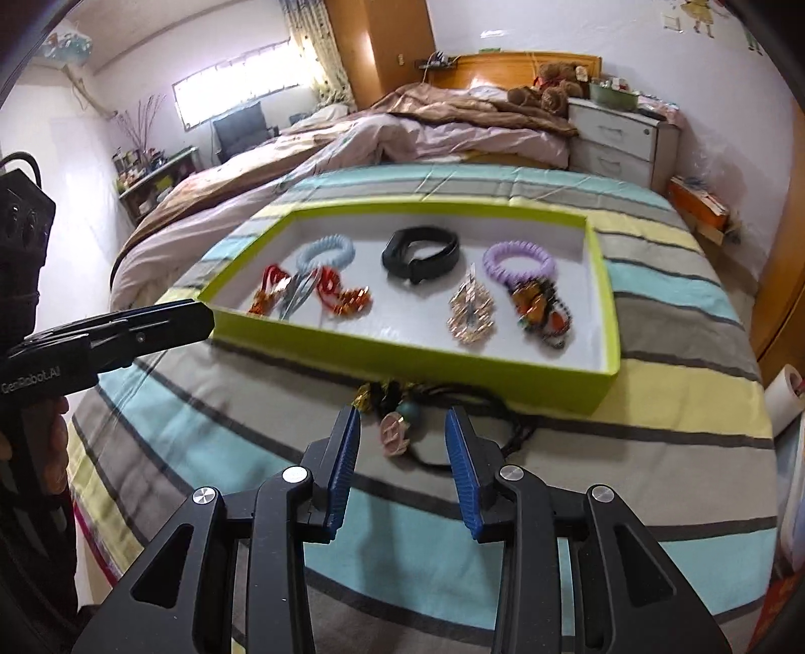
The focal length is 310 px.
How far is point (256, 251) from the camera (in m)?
0.261
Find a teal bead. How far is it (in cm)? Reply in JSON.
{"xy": [409, 409], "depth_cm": 14.1}
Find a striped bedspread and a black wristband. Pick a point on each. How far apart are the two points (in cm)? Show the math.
Striped bedspread: at (146, 434), depth ≈ 16.1 cm
Black wristband: at (443, 262), depth ≈ 20.8 cm
Offset in the image plane ≈ 24.7 cm
Depth offset = 20.8 - 16.1 = 4.7 cm
Distance = sqrt(offset in the image plane^2 + depth offset^2) = sqrt(24.7^2 + 4.7^2) = 25.1 cm
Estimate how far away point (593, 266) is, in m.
0.169
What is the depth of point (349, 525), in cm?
11.6
